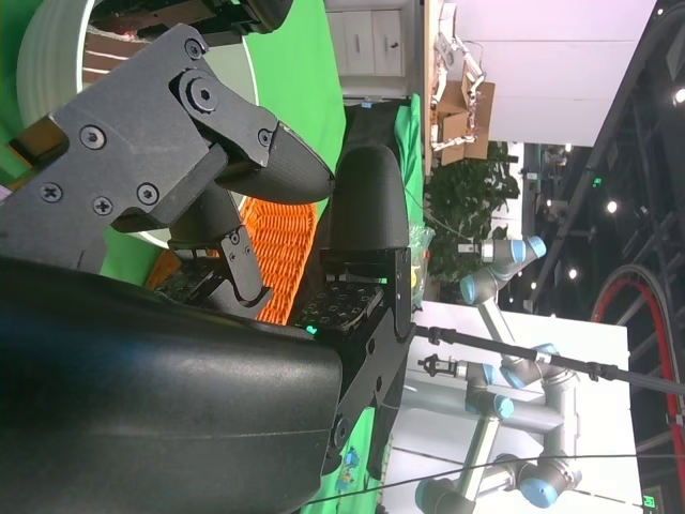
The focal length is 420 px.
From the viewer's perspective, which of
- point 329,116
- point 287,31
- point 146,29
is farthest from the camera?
point 329,116

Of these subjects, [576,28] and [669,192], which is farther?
[669,192]

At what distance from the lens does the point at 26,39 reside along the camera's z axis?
0.832ft

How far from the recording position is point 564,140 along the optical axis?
247.6 centimetres

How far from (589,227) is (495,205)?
155.7cm

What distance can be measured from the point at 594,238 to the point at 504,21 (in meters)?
3.74

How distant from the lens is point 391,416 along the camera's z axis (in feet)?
4.26

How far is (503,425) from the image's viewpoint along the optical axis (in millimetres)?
1584

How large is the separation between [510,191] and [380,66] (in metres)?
2.54

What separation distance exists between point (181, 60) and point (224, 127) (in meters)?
0.02

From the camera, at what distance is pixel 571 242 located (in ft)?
16.32

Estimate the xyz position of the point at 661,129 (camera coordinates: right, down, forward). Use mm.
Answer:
(2885, -1165, 3783)

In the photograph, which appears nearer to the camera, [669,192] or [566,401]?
[566,401]

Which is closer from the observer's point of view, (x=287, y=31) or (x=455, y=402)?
(x=287, y=31)

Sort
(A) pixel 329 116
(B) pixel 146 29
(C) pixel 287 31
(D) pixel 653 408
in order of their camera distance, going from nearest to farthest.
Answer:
(B) pixel 146 29
(C) pixel 287 31
(A) pixel 329 116
(D) pixel 653 408

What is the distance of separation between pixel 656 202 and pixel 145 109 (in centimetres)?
471.6

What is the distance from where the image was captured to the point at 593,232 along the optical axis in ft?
15.99

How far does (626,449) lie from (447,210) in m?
2.85

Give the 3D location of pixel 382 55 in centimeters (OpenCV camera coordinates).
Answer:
(16.9, -98.3, 202.9)

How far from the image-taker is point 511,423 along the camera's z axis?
5.150 feet

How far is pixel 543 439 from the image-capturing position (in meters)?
1.57

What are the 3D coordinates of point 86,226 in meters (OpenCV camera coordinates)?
(-0.054, -0.006, 0.086)

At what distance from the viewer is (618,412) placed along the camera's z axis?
165.0cm
